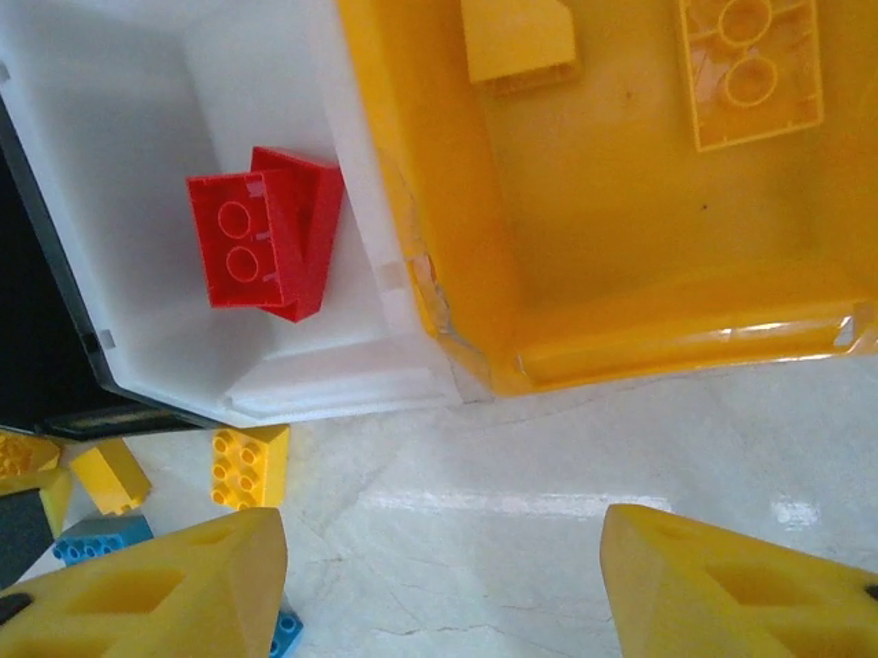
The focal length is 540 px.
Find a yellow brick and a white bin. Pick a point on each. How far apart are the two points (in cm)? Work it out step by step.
Yellow brick: pixel (107, 469), depth ≈ 31.0 cm
White bin: pixel (132, 96), depth ≈ 20.8 cm
Difference across the image ≈ 18.6 cm
Depth difference = 31.0 - 20.8 = 10.2 cm
Straight-line distance = √(difference across the image² + depth difference²) = √(18.6² + 10.2²) = 21.2 cm
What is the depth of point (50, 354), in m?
0.276
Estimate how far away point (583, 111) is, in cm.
18.3
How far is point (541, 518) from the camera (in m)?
0.240
